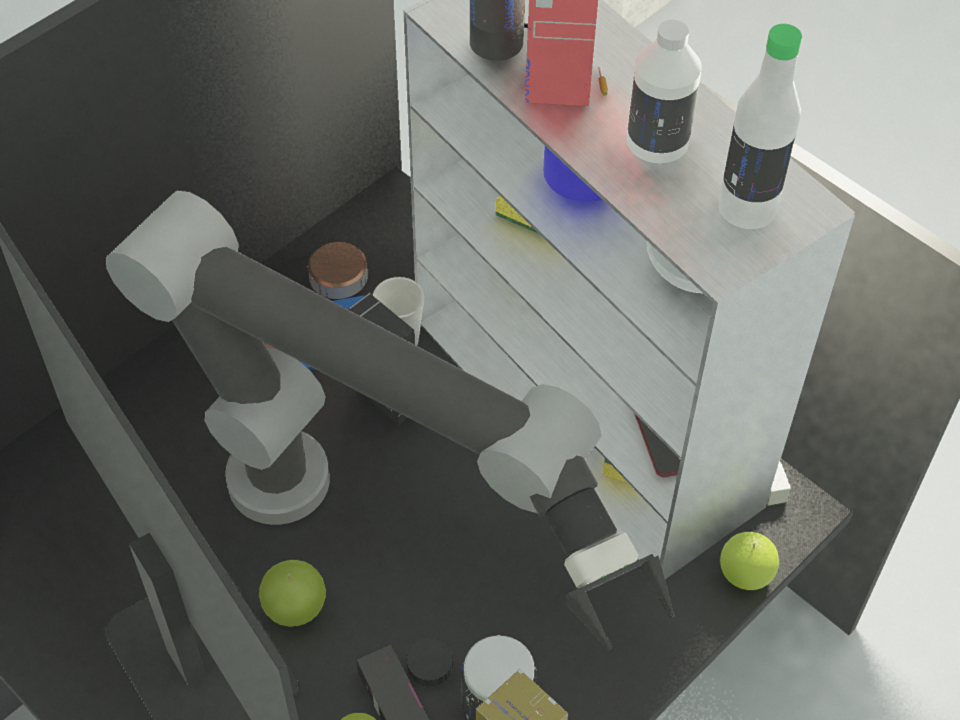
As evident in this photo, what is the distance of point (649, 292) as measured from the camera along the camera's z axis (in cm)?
169.3

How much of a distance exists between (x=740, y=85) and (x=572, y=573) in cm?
188.3

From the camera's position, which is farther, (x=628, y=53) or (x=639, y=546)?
(x=639, y=546)

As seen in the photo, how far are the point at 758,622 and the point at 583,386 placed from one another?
843 mm

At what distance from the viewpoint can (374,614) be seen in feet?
6.38

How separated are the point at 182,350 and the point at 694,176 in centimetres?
88.4

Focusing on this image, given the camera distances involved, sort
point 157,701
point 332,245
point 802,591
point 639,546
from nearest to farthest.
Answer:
point 157,701 → point 639,546 → point 332,245 → point 802,591

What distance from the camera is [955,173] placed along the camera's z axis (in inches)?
127.20

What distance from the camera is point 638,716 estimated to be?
6.126 feet

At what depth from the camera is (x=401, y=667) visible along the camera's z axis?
73.31 inches

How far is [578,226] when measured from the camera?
1.75 m

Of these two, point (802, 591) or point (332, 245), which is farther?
point (802, 591)

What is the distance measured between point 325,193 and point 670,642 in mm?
842

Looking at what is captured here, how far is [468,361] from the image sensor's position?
2.17 m

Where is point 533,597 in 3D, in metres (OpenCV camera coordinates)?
(0.068, 0.300, 1.960)

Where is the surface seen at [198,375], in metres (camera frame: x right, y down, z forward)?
(-0.392, 0.022, 2.158)

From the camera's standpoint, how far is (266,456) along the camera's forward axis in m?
1.87
